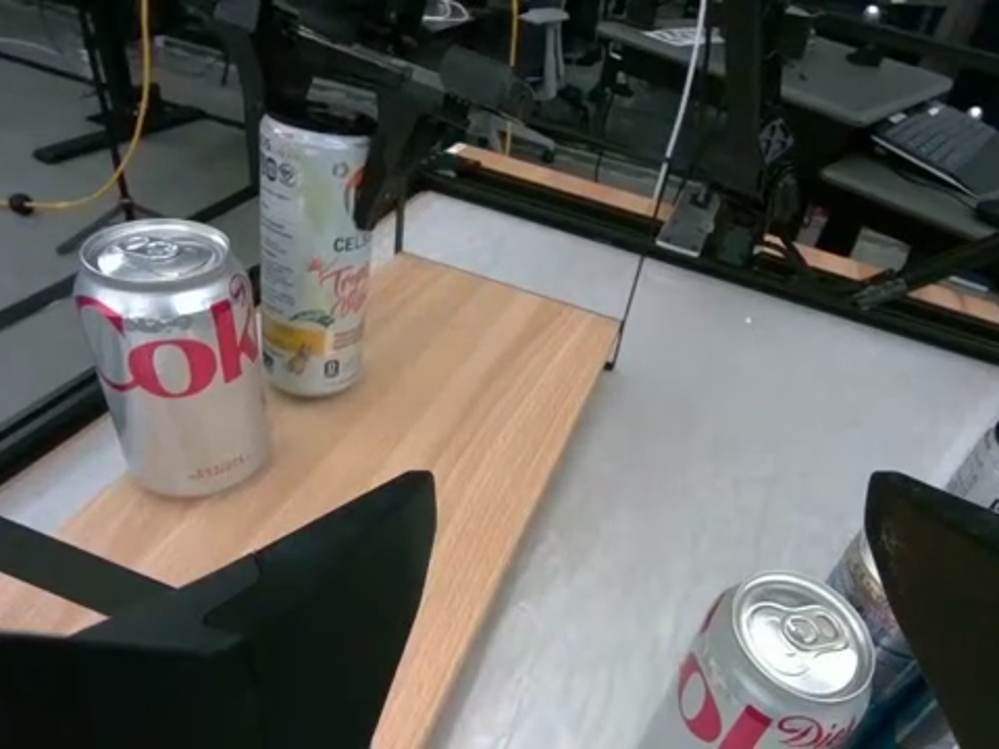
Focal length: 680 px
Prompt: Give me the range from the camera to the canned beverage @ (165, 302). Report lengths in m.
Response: 0.267 m

